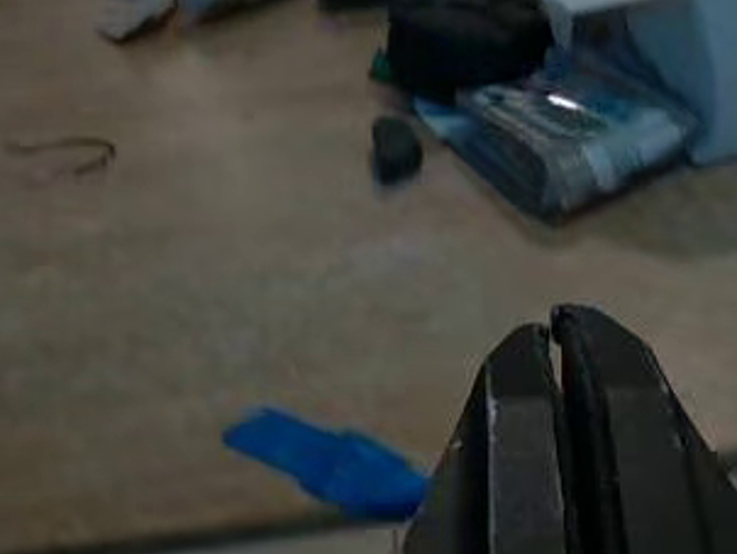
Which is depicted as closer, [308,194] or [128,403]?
[128,403]

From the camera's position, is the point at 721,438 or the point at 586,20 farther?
the point at 586,20

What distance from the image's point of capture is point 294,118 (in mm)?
404

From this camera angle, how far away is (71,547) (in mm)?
230

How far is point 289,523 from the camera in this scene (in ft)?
0.747

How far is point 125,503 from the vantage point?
23.7cm

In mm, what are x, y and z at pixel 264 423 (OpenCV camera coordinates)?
(-25, 35, 254)

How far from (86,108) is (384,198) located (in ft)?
0.526

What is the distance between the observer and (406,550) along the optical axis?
8.0 cm

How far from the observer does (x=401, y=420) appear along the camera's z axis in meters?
0.248

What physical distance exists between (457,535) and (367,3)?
46.6 centimetres

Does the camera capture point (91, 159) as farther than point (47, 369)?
Yes

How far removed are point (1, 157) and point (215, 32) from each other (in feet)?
0.455

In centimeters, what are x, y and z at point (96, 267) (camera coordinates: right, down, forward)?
(-8.4, -0.4, 32.4)

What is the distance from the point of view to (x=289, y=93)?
427 mm

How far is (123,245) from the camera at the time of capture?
13.16 inches

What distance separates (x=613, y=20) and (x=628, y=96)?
2.7 cm

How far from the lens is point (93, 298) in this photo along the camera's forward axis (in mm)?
310

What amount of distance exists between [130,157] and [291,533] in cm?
20.5

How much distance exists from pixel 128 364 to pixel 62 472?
3.9 centimetres

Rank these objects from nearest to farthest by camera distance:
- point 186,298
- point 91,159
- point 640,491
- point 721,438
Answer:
point 640,491 < point 721,438 < point 186,298 < point 91,159

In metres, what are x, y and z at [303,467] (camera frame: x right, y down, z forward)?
(-0.014, 0.044, 0.240)

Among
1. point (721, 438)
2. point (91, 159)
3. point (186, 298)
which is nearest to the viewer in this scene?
point (721, 438)
